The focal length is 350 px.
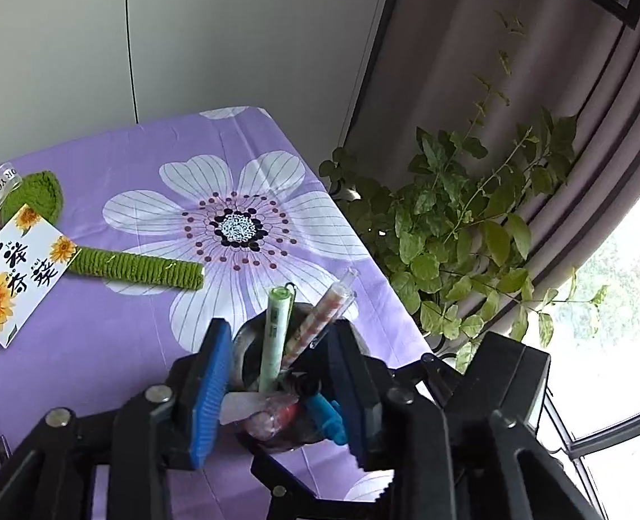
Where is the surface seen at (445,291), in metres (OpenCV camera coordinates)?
(0.239, 0.061, 0.628)

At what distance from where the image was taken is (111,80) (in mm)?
466

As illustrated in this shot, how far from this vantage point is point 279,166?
14.95 inches

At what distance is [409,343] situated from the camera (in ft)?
0.943

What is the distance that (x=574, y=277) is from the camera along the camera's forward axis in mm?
521

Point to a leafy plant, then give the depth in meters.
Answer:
(469,235), 0.585 meters

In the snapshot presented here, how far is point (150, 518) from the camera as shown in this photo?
1.58 inches

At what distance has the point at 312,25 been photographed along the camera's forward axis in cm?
58.8

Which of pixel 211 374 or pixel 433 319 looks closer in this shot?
pixel 211 374

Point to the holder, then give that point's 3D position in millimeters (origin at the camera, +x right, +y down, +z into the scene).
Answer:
(243, 357), at (-35, 45, 153)

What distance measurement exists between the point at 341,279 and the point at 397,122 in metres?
0.627

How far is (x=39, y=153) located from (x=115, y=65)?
245 millimetres

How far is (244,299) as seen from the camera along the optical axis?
0.913 feet

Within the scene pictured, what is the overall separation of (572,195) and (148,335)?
0.664 meters

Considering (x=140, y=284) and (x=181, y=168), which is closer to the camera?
(x=140, y=284)

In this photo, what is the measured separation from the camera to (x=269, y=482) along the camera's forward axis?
156 mm

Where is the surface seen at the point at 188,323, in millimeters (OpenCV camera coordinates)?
(-102, 51, 254)

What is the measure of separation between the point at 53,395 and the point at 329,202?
319 millimetres

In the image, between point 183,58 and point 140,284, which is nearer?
point 140,284
